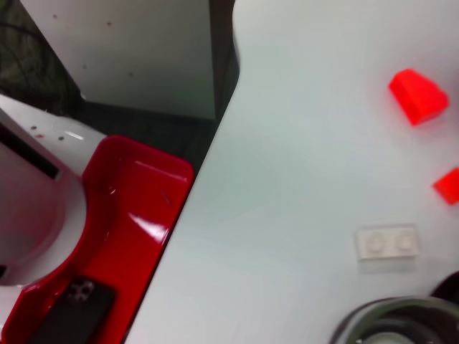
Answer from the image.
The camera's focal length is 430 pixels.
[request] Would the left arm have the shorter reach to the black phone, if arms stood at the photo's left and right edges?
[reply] yes
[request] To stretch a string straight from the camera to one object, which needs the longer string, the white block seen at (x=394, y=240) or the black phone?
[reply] the black phone
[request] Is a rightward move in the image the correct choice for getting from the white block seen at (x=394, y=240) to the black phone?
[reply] no
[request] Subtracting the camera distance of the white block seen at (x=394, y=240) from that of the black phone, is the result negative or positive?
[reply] positive
